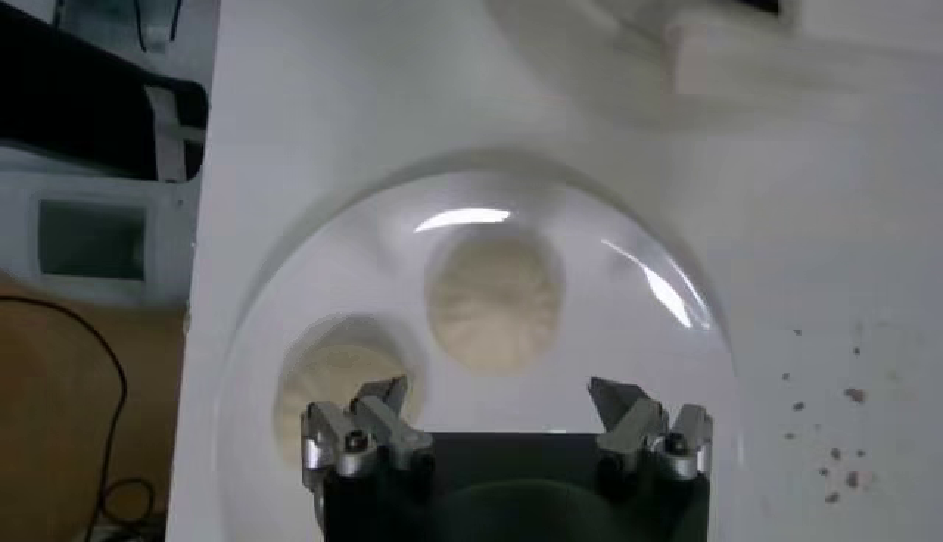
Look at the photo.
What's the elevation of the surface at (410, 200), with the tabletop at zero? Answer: It's 3 centimetres up.
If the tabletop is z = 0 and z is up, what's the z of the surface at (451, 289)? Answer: Its height is 4 centimetres.
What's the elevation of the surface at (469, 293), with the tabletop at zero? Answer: Its height is 4 centimetres.
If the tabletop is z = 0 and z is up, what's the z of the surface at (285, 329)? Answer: Its height is 2 centimetres.
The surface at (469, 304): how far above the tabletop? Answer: It's 4 centimetres up.
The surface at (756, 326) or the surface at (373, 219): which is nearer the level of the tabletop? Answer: The surface at (756, 326) is lower.
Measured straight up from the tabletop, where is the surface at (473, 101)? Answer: Its height is 0 centimetres.
